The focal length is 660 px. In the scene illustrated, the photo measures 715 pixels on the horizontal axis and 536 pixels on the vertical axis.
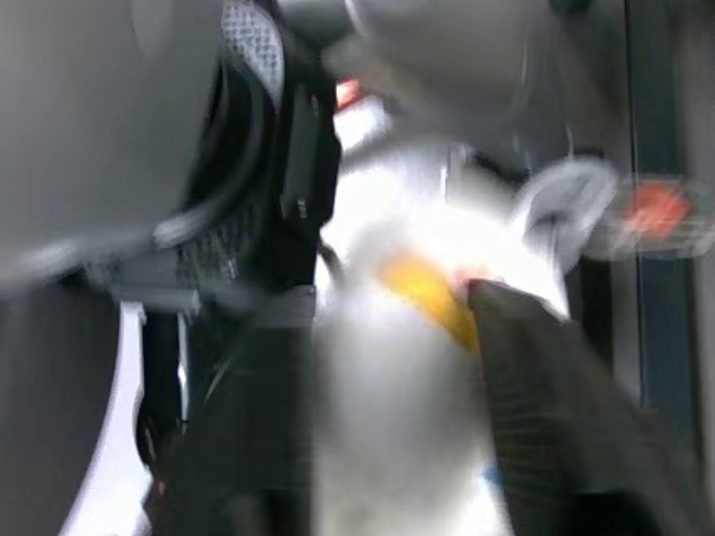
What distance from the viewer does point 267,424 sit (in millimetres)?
74

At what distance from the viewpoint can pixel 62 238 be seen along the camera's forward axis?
102mm

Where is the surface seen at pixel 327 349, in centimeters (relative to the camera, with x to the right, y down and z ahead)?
(-0.5, 1.2, 10.1)

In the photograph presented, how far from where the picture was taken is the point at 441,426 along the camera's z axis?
0.326ft

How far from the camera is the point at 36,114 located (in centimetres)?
8.4

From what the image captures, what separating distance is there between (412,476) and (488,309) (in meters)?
0.027

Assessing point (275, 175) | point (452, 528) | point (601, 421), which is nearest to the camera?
point (601, 421)

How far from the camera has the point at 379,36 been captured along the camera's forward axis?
300 mm

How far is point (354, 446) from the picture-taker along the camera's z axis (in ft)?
0.320

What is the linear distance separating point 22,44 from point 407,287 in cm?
6.3

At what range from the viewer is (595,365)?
82 millimetres

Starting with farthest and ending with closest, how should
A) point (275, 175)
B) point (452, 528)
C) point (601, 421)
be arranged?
point (275, 175), point (452, 528), point (601, 421)

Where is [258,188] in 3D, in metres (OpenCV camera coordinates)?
(-0.021, -0.017, 0.137)

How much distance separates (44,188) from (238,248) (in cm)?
4.6

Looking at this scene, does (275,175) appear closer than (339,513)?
No

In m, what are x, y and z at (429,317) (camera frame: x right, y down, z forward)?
(0.011, 0.007, 0.101)

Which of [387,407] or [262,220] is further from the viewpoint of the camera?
[262,220]

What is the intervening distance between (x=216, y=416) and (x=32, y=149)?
0.045m

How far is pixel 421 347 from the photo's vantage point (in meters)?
0.100

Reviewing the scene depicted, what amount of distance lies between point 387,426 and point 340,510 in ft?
0.045

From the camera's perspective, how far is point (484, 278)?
10.9cm

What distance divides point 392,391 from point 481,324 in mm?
16

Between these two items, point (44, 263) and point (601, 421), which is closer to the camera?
point (601, 421)
